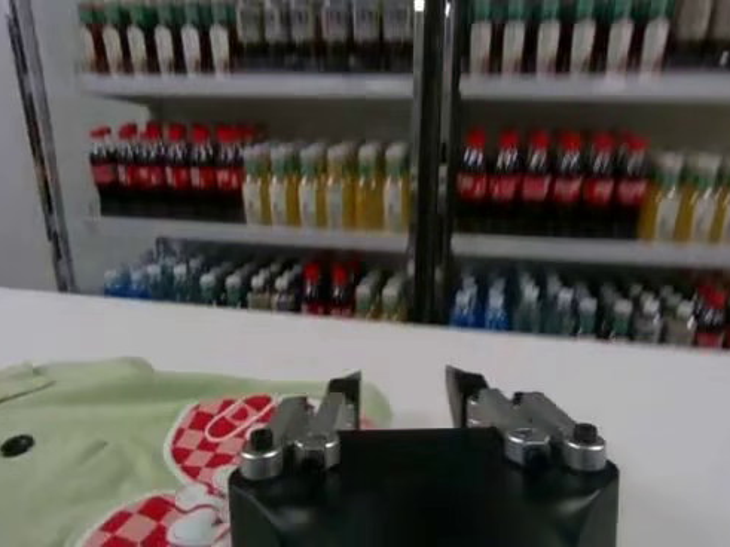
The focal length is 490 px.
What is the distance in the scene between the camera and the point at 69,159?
134.3 centimetres

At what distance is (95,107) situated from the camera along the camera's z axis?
127.9 centimetres

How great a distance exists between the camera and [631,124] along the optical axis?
3.266 feet

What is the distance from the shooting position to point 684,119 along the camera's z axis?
97.9cm

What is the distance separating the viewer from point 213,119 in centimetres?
121.5

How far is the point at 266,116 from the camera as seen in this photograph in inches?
46.07

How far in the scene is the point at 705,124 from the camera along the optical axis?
3.182 feet

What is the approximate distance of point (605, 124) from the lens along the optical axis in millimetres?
1000

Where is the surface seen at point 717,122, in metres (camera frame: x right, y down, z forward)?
(0.724, -0.310, 0.964)

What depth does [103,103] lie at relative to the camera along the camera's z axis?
1.27 metres

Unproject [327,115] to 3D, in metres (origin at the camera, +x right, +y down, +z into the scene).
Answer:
(-0.085, -0.368, 1.155)
